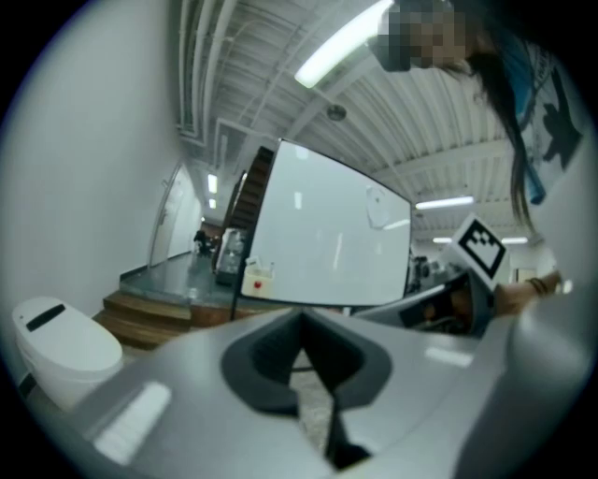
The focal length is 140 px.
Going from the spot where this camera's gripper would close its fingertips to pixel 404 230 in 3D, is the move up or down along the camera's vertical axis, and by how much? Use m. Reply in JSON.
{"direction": "up", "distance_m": 0.127}

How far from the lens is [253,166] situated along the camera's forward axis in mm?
2433

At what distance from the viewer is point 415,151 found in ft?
5.364

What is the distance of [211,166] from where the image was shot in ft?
9.030

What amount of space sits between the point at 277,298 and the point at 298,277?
0.152 m

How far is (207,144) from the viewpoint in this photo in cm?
209.0

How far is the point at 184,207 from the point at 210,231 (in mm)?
2104

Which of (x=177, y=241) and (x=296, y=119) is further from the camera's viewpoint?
(x=177, y=241)

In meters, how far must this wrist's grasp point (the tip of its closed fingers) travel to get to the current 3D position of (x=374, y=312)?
0.062

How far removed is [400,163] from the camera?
2001 mm

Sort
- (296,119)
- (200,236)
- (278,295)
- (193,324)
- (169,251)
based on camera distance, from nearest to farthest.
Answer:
1. (278,295)
2. (193,324)
3. (296,119)
4. (169,251)
5. (200,236)

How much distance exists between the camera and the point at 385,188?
98.5 centimetres

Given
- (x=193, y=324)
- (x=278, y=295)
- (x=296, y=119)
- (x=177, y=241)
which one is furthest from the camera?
(x=177, y=241)

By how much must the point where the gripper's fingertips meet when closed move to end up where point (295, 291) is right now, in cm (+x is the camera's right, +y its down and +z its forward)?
(-2.9, 21.9, 60.0)

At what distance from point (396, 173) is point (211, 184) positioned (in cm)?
449.6

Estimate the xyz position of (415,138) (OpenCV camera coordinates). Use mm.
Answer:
(1676, -1460, 1434)

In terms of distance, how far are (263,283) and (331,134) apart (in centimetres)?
234.0

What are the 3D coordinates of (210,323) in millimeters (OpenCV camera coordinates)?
(-1072, 1011, 1382)

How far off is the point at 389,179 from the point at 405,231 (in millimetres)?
1842

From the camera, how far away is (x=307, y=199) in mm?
769

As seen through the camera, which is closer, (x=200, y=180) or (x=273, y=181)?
(x=273, y=181)

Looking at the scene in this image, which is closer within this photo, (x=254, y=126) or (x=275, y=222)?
(x=275, y=222)

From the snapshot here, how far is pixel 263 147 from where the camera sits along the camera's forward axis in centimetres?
205.2

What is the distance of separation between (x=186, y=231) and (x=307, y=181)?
4655 mm

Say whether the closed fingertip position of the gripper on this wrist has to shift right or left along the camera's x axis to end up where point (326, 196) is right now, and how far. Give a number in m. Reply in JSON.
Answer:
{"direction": "right", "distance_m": 0.151}

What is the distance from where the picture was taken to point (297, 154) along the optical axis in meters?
0.773

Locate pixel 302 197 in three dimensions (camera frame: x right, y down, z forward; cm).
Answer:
(1.4, -23.0, 76.1)
